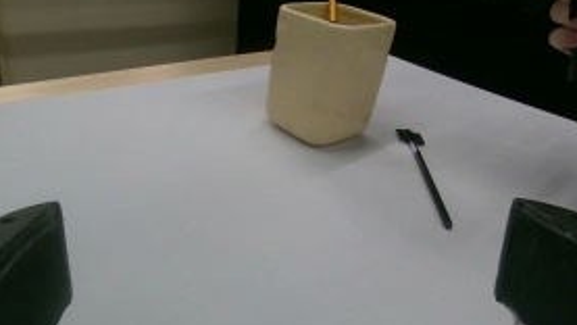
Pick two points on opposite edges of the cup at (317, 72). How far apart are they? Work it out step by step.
Physical size: about 9.6 cm
Edge pixels: (272, 66), (379, 82)
Apparent size = sqrt((379 - 272)^2 + (82 - 66)^2) = 108 px
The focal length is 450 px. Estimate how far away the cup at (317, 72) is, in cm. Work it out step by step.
Distance = focal length * physical size / apparent size = 450 * 9.6 / 108 = 40.0 cm
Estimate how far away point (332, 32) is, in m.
0.358
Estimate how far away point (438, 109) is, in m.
0.537
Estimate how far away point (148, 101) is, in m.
0.466
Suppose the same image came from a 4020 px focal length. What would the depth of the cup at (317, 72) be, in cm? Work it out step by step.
Distance = focal length * physical size / apparent size = 4020 * 9.6 / 108 = 357.3 cm
